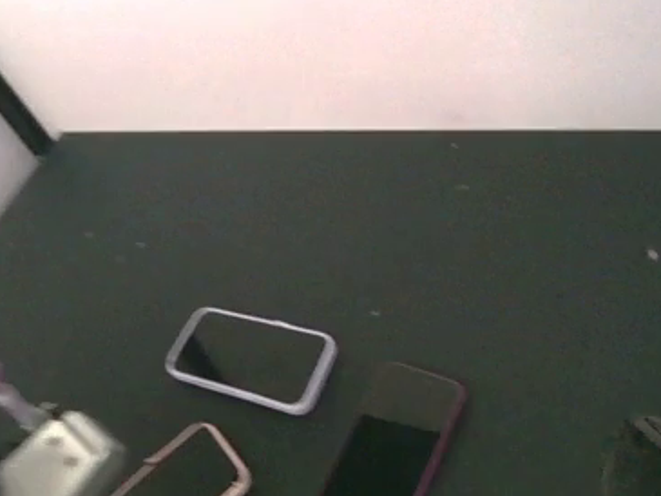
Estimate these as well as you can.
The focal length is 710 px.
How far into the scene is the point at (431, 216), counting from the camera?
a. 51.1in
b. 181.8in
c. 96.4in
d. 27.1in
d
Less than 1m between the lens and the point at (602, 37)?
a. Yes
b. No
a
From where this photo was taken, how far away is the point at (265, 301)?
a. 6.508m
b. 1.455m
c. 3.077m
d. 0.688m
d
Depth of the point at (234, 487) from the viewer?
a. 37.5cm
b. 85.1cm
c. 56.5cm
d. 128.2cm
c
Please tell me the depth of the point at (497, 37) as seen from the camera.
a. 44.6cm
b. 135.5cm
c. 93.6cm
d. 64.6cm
d
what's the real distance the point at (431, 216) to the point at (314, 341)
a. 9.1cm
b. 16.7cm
b
